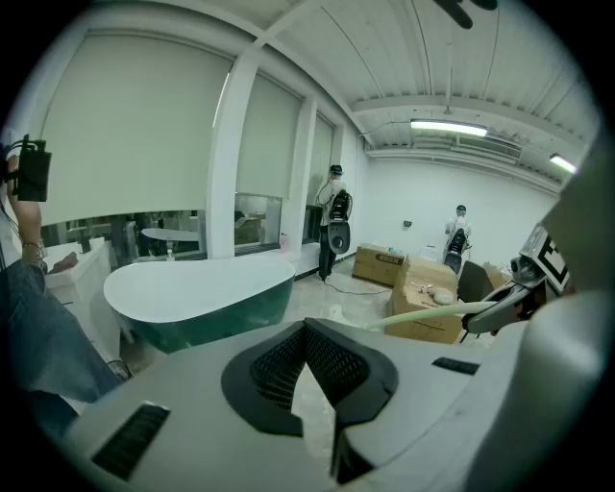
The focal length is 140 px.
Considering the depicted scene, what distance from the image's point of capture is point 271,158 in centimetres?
142.0

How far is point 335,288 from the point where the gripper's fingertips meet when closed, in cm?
191.2

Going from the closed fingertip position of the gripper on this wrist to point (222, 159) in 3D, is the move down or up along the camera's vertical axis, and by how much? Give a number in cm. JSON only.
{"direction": "up", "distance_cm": 73.7}

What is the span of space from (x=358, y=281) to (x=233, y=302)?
77.74 inches

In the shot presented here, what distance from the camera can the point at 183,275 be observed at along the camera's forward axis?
85.3 cm

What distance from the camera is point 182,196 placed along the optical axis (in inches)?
35.16

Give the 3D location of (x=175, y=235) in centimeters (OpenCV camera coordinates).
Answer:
(-134.7, -10.7, 117.2)

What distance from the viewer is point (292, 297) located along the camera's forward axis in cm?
162.9

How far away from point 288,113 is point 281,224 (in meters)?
1.431

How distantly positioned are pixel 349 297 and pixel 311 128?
2166mm

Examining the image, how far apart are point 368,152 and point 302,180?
2.174m

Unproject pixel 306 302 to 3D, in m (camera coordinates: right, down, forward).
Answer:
(-0.019, 0.628, 1.565)

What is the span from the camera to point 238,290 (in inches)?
47.38

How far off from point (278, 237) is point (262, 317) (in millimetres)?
1367

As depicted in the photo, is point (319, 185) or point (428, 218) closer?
point (319, 185)

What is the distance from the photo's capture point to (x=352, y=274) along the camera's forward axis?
230.7 centimetres

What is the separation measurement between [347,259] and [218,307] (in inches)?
113.81

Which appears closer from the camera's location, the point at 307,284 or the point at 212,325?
the point at 212,325

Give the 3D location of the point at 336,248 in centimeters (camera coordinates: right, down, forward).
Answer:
(37.3, 2.6, 183.6)

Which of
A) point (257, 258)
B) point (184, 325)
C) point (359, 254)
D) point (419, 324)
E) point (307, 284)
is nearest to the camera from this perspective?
point (184, 325)

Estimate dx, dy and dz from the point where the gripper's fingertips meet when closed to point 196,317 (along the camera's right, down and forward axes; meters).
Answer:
(-0.440, 0.224, 0.338)

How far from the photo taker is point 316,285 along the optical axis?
76.60 inches

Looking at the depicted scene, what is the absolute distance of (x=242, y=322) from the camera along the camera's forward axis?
0.695 meters

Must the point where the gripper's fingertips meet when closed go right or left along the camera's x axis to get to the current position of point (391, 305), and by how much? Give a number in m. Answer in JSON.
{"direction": "right", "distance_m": 0.887}

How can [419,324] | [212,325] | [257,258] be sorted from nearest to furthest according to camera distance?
[212,325], [419,324], [257,258]

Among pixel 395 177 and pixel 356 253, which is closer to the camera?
pixel 356 253

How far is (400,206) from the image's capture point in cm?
286.0
